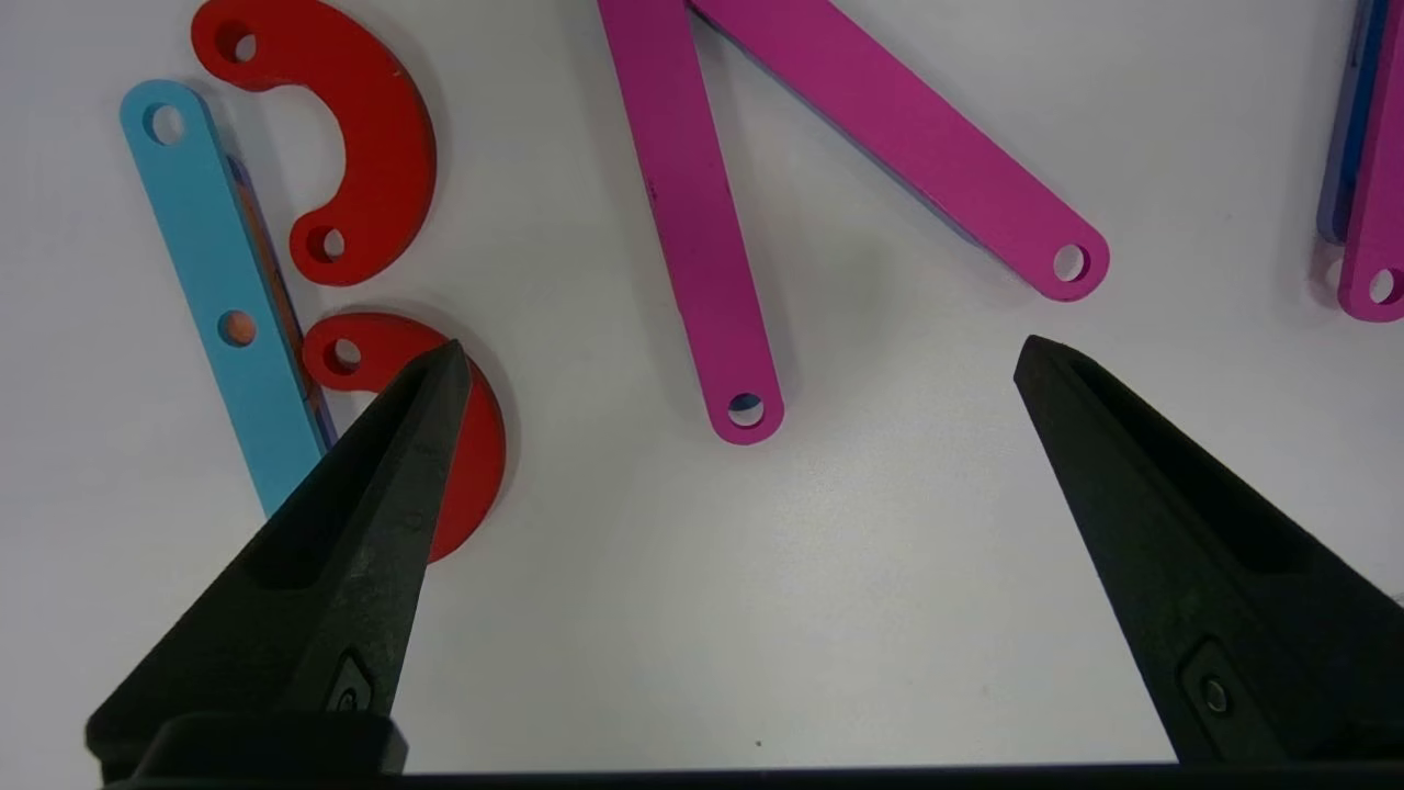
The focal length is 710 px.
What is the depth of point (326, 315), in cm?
18.9
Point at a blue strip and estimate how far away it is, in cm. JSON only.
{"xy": [188, 177], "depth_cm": 17.1}
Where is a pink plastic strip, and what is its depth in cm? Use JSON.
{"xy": [826, 58], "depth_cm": 17.0}
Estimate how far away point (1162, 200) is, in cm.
18.7
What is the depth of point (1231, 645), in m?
0.073
